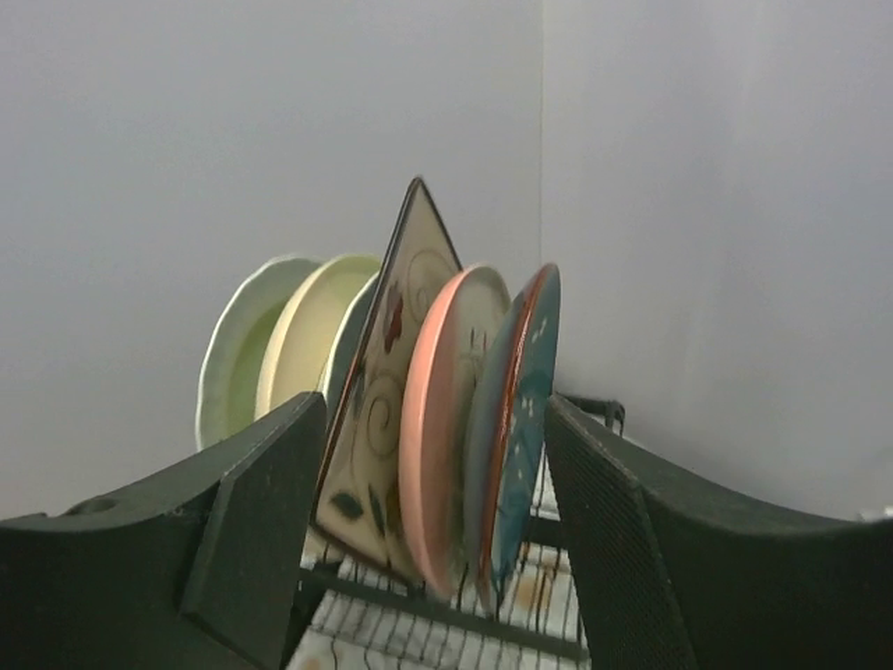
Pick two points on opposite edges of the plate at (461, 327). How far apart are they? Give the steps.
Physical span ≈ 17.1 cm
Edge pixels: (419, 568), (471, 268)
Apparent span = √((471 - 419)² + (568 - 268)²) = 304 px
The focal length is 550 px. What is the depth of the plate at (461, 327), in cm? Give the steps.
Distance = focal length × physical span / apparent span = 550 × 17.1 / 304 = 30.9 cm
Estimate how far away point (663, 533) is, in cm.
7.1
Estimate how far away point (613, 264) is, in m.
0.683
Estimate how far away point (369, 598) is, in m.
0.333
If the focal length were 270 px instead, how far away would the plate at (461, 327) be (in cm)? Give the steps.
Distance = focal length × physical span / apparent span = 270 × 17.1 / 304 = 15.2 cm
